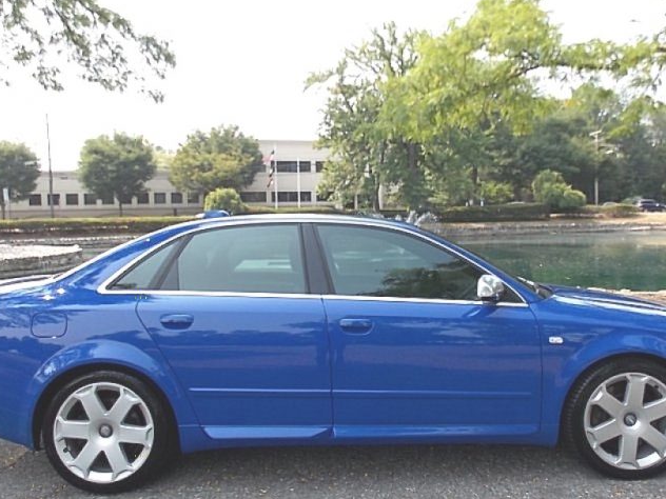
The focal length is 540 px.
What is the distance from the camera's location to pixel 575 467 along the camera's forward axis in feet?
10.5

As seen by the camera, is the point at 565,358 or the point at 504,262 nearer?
the point at 565,358

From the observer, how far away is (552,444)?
3113mm

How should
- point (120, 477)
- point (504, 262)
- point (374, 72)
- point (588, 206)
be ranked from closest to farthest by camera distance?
point (120, 477) → point (504, 262) → point (374, 72) → point (588, 206)

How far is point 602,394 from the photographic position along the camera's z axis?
304 centimetres

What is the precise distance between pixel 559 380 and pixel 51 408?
9.26 ft

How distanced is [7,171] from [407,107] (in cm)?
5232

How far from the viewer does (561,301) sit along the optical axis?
3.20 metres

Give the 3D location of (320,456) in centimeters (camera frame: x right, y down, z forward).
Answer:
(-8, 131, 345)

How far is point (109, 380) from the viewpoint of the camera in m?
3.02

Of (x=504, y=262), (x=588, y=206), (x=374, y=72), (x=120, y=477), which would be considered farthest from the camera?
(x=588, y=206)

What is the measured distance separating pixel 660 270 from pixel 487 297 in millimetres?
15439

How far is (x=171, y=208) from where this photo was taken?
2387 inches

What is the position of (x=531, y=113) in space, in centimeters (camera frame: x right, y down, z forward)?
(352, -242, 951)

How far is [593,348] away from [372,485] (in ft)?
4.81

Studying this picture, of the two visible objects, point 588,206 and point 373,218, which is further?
point 588,206

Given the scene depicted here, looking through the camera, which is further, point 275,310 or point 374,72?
point 374,72

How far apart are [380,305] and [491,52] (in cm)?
725

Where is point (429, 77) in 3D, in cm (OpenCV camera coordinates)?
(167, -298, 932)

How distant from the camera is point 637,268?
16.1 meters

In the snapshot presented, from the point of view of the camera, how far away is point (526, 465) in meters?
3.25

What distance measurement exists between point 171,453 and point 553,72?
8.42m

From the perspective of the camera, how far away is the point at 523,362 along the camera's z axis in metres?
3.01
